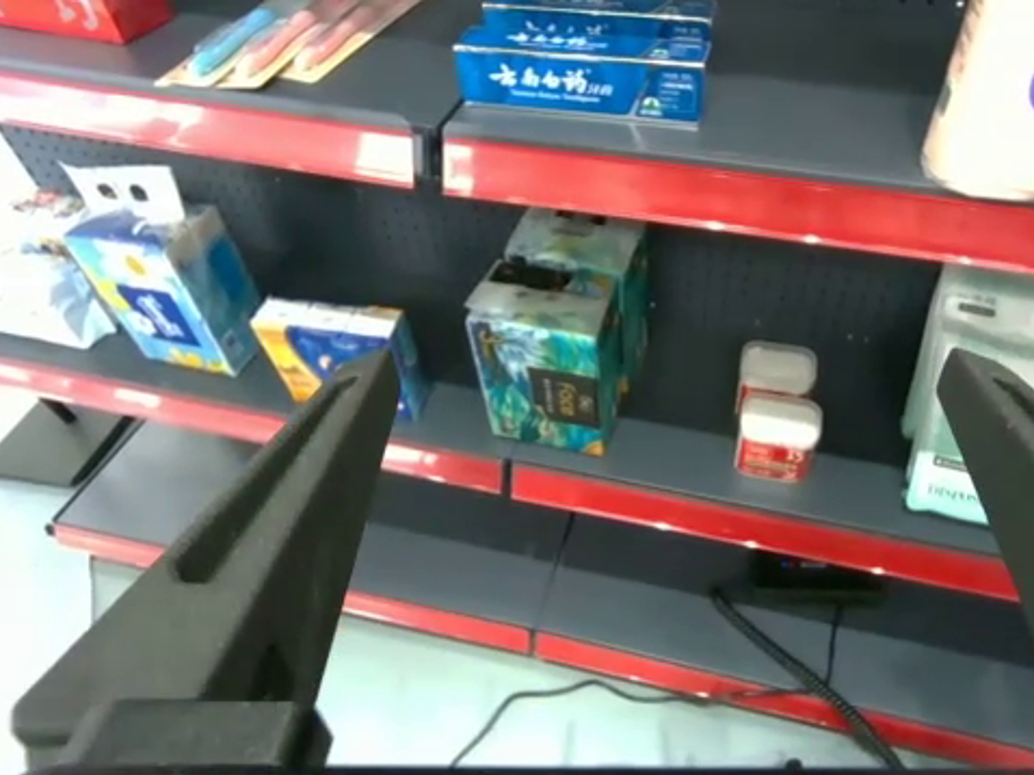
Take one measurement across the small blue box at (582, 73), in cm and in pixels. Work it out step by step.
True size ≈ 17.5 cm
Edges: (458, 65), (702, 82)
Size in the image = √((702 - 458)² + (82 - 65)²) = 245 px
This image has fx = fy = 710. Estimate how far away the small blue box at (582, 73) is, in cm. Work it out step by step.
Depth = focal length × true size / size in the image = 710 × 17.5 / 245 = 50.7 cm
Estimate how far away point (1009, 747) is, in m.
0.978
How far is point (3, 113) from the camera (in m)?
0.562
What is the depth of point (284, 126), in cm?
51.6
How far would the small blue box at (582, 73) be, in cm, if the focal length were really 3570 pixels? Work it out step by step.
Depth = focal length × true size / size in the image = 3570 × 17.5 / 245 = 255.0 cm
